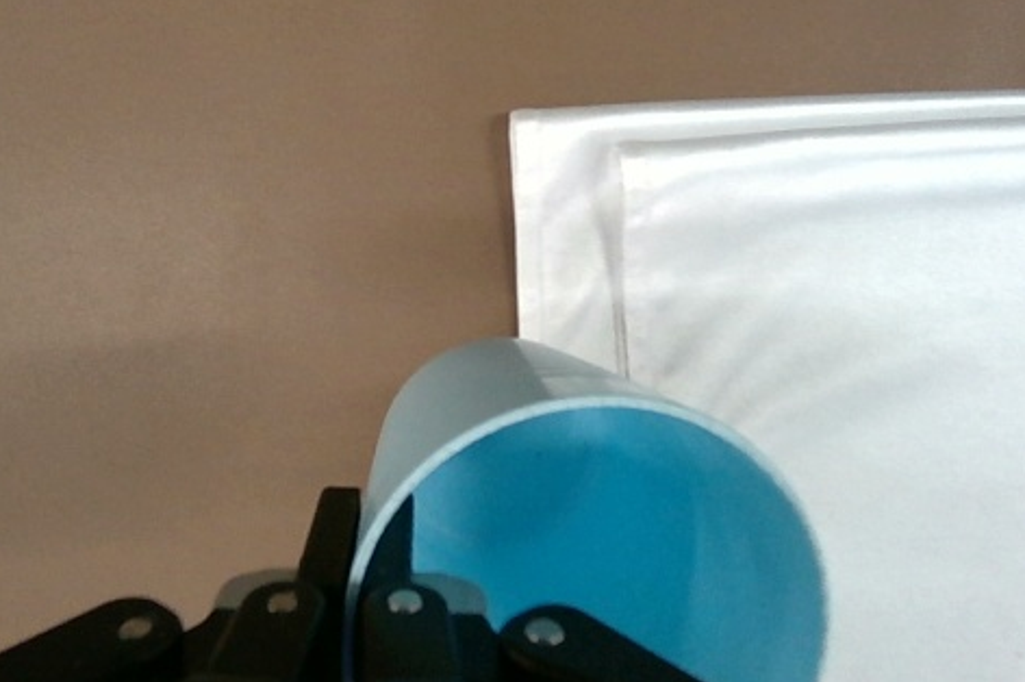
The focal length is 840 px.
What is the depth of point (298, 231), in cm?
35.2
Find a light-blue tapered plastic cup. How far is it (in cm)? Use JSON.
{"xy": [563, 483], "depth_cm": 20.3}
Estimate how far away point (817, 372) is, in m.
0.36
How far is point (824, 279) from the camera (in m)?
0.36
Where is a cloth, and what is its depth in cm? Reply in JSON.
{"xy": [861, 279], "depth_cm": 36.0}
